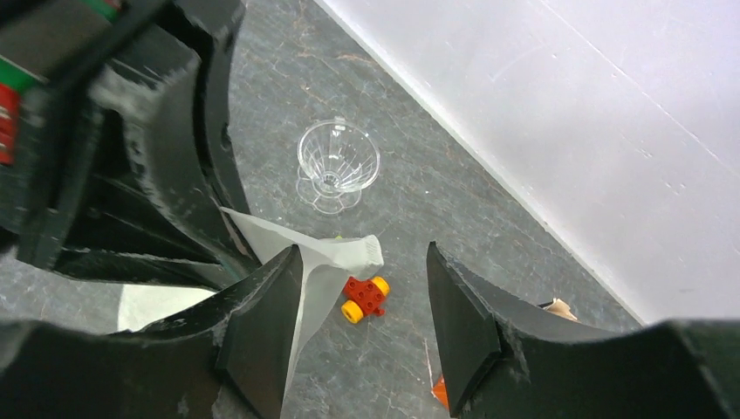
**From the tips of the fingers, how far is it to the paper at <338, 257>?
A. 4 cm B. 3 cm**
B

